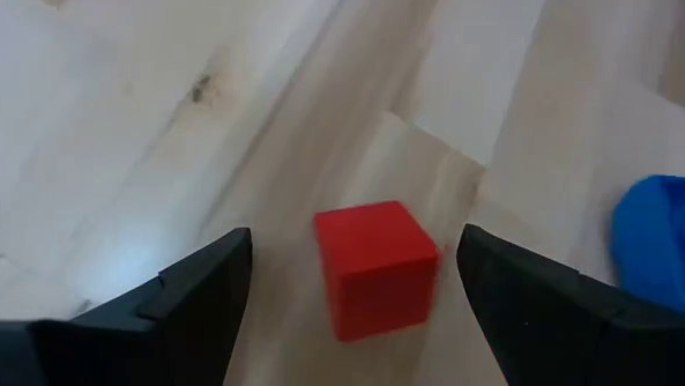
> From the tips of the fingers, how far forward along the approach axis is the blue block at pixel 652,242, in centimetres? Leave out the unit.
1.4
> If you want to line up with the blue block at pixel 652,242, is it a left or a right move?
right
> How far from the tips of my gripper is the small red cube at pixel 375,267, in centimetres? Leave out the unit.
1.7
